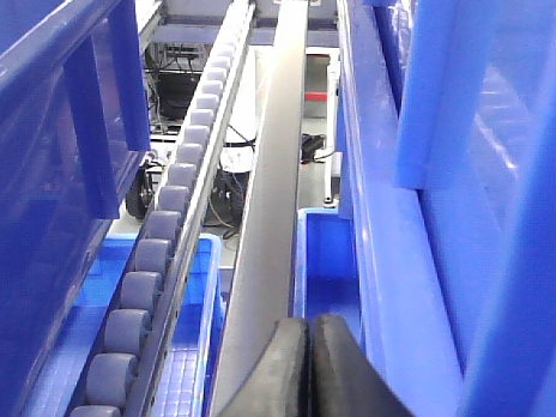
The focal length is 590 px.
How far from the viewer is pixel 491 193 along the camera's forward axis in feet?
0.618

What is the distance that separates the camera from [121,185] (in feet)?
1.465

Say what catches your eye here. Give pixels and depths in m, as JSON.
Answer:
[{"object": "roller track", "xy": [153, 269], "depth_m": 0.441}, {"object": "rail", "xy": [272, 183], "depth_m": 0.515}]

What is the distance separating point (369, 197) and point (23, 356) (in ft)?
0.657

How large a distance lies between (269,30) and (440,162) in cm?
71.4

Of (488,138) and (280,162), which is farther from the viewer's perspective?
(280,162)

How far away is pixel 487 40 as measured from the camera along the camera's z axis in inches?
7.35

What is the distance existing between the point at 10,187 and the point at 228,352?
0.139m

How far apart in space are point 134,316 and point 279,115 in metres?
0.306

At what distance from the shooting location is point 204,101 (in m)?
0.501

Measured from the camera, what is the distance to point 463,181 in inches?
7.87

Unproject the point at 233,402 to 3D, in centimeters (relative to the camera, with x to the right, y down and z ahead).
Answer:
(-0.6, 2.8, 8.5)

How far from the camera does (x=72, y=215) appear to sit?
371 mm

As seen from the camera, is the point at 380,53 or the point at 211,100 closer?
the point at 380,53

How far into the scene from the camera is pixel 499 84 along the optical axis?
180mm

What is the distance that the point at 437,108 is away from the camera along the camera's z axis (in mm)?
185

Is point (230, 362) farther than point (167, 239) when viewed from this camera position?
No

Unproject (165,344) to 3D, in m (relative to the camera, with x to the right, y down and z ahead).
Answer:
(-0.076, 0.093, 0.410)
